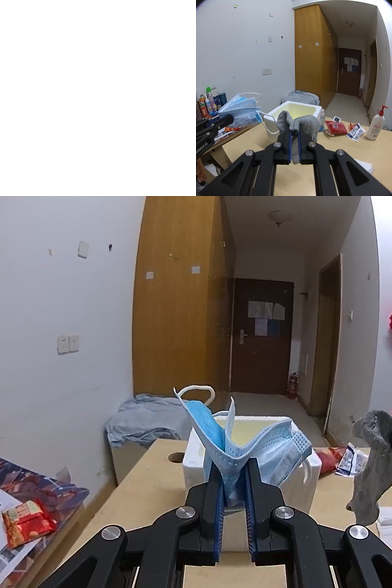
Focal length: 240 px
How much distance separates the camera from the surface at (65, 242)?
0.9 meters.
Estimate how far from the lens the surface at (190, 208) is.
1.5 meters.
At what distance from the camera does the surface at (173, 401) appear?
1.8 meters.
